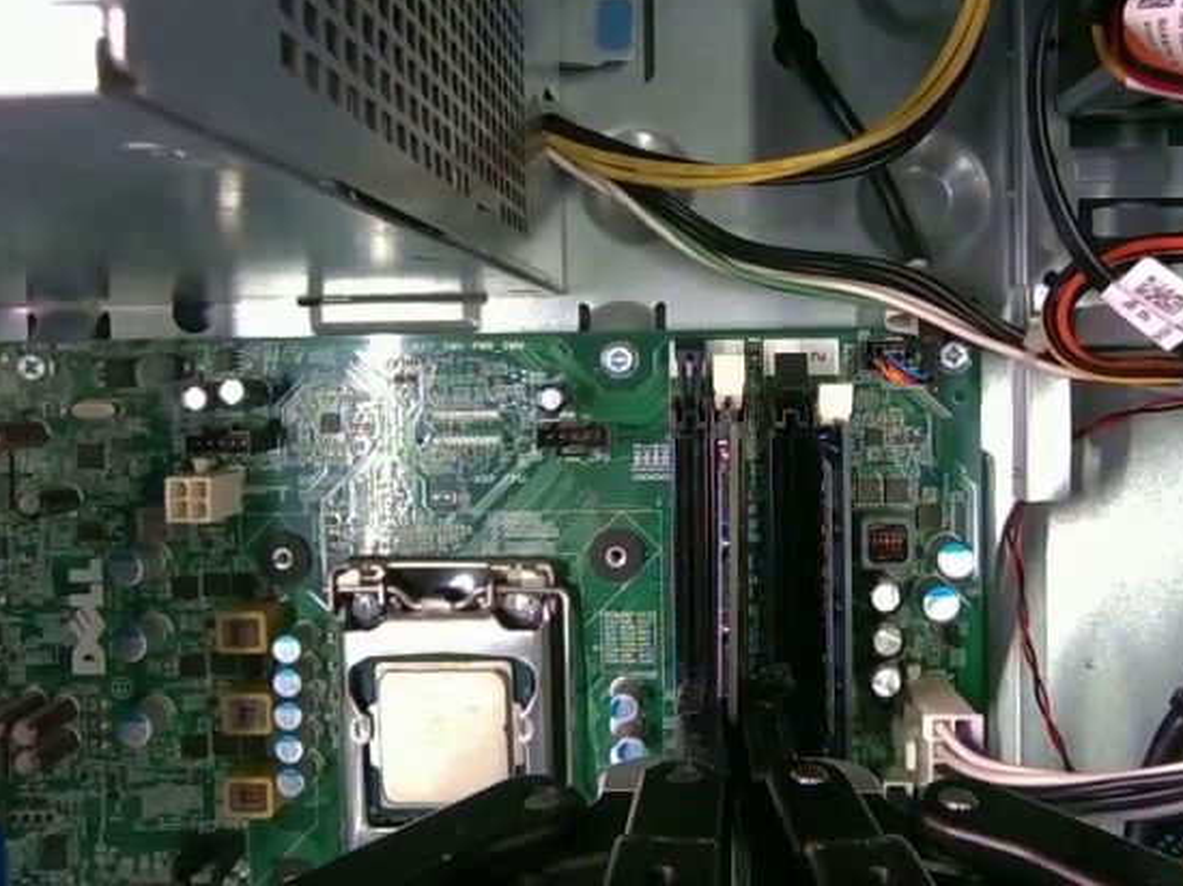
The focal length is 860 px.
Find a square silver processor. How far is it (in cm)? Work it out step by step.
Pixel: (444, 745)
Edge pixels: (373, 734), (512, 734)
Span in the image = 512 - 373 = 139 px
Real span ≈ 3.1 cm
Depth = focal length × real span / span in the image = 860 × 3.1 / 139 = 19.2 cm
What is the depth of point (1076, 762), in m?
0.20
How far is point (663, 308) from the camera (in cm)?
19.5
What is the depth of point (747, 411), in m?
0.18
